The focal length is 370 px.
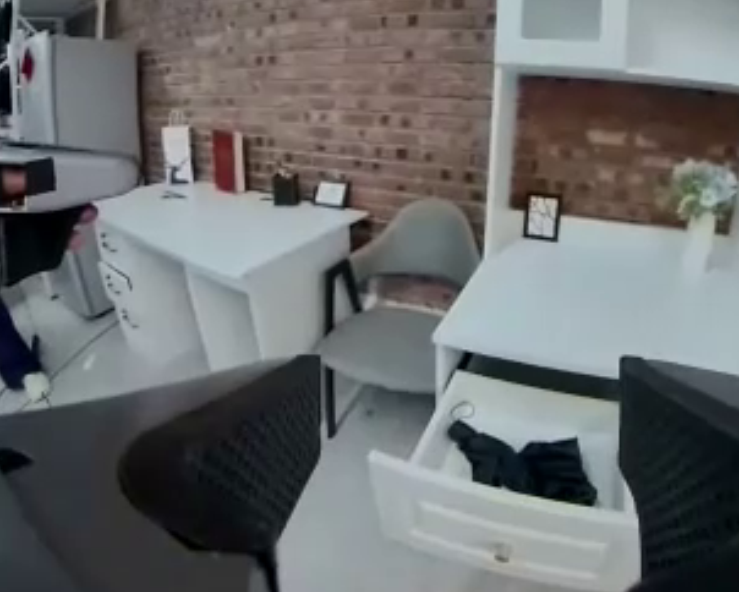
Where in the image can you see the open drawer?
[497,529]

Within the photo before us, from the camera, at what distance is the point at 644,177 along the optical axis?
0.87 m

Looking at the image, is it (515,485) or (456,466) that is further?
(456,466)

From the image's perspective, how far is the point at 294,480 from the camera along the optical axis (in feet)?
0.31

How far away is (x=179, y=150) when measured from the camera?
1.73 metres

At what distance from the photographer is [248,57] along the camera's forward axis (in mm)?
1411

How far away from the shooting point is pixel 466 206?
121.9cm

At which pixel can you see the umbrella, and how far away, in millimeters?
(522, 463), 601 millimeters

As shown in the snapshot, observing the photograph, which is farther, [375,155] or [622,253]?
[375,155]

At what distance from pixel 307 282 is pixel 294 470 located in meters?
1.13

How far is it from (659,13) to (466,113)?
0.67 metres

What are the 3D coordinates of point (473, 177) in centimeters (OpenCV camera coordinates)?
(33.6, -38.5, 115.6)

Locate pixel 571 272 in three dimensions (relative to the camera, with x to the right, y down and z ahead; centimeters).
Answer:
(49.7, -3.7, 84.8)

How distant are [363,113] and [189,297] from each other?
89.3 cm

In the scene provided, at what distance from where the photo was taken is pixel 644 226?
0.90 m

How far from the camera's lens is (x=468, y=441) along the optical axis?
677 millimetres

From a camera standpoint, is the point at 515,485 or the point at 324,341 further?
the point at 324,341

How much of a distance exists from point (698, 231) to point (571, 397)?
0.56m

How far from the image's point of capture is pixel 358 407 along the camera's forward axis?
1575mm
